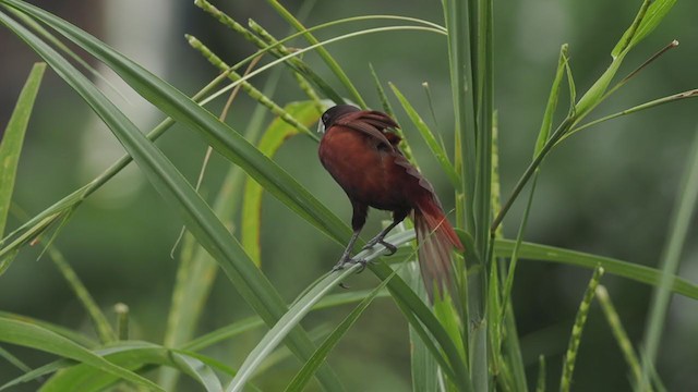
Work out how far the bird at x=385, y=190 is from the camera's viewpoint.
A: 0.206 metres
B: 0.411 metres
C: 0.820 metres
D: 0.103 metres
C: 0.820 metres
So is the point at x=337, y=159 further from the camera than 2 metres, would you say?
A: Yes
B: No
B: No
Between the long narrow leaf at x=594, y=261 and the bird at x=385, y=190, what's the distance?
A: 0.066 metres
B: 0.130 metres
B: 0.130 metres
